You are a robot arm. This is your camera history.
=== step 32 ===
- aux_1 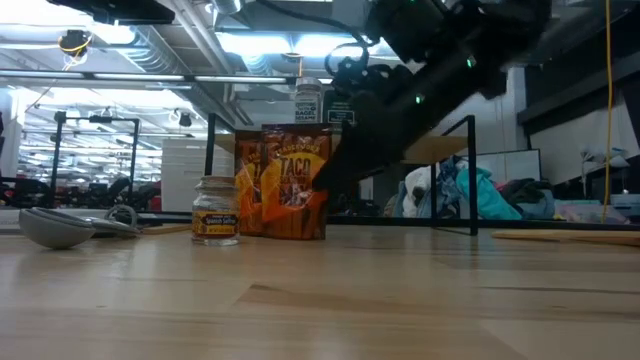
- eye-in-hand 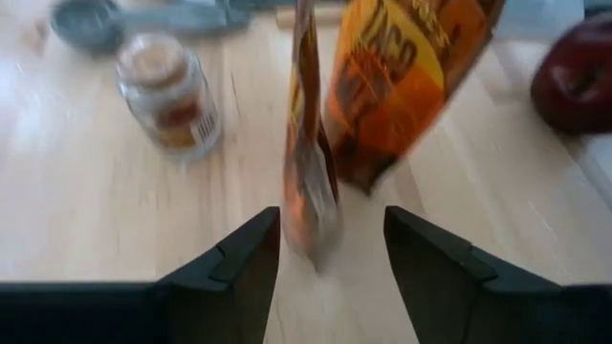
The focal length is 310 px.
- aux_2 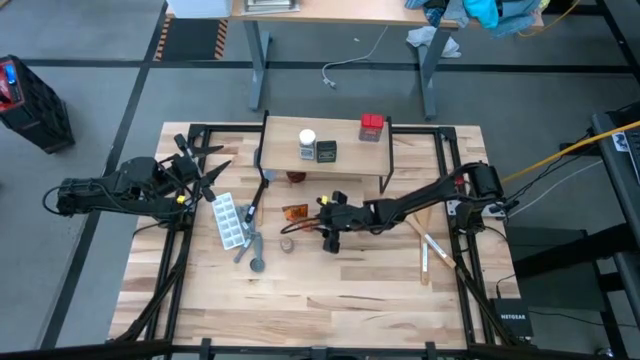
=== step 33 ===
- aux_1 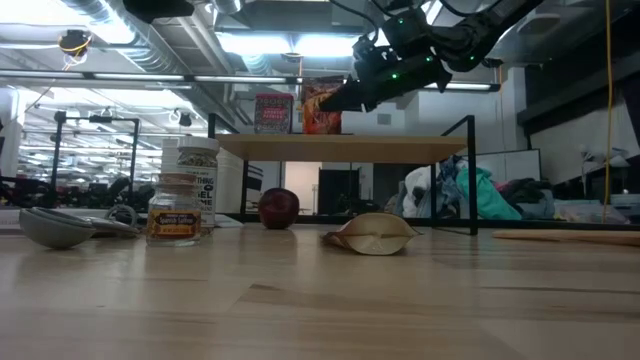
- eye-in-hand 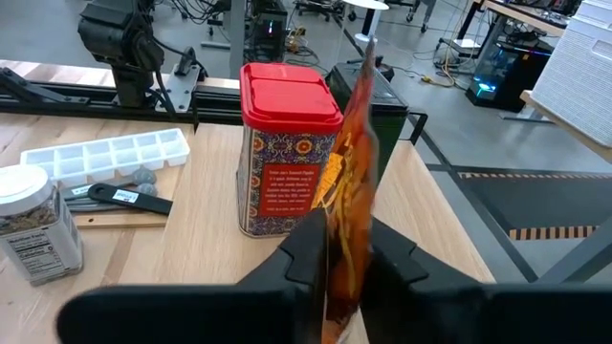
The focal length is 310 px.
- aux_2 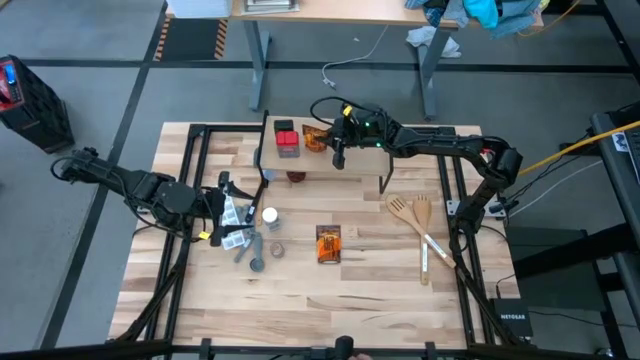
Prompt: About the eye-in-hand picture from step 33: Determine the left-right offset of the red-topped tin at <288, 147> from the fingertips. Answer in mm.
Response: left by 18

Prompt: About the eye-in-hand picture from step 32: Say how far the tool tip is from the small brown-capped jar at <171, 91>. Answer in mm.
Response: 99

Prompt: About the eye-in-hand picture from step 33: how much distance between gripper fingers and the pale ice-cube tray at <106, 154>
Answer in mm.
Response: 395

